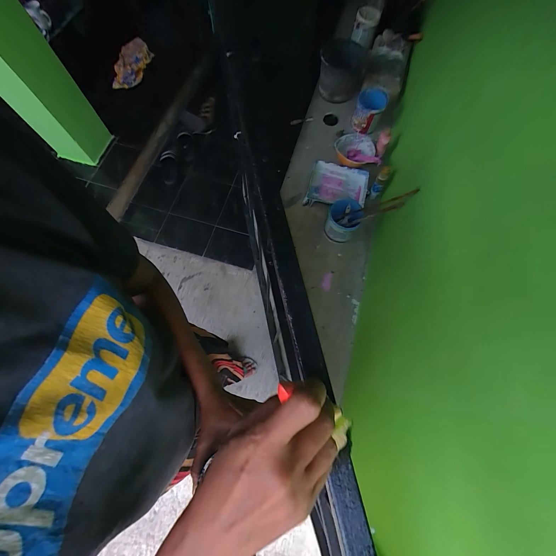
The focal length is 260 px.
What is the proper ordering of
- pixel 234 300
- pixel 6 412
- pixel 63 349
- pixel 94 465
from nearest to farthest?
pixel 6 412 → pixel 63 349 → pixel 94 465 → pixel 234 300

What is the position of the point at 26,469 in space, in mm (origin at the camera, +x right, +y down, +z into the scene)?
(-157, 119, 160)

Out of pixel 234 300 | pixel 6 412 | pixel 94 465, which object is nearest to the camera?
pixel 6 412

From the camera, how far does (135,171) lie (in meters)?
1.622

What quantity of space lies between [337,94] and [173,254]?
1482mm

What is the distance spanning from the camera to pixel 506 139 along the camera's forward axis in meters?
1.250

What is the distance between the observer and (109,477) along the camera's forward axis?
21.2cm

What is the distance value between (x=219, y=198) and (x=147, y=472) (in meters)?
1.385

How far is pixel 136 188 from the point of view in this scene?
1.611 m

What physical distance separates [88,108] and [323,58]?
5.278 ft

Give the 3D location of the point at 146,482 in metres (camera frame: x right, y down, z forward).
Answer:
(-0.131, 0.203, 0.257)

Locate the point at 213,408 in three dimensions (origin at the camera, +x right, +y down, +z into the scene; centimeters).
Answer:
(-9.3, 18.9, 37.2)

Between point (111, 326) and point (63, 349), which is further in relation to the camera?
point (111, 326)

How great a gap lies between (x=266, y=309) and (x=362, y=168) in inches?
42.06

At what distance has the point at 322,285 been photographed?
57.38 inches

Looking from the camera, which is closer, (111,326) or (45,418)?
(45,418)

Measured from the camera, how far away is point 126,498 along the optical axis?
0.228 meters

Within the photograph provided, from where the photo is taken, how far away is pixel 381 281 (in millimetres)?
1398

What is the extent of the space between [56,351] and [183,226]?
1.498 metres

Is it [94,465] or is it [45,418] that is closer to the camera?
[45,418]

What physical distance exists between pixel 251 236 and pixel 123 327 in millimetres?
1257

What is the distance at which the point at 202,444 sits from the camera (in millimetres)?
343

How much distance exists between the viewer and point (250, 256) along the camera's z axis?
1.491 metres
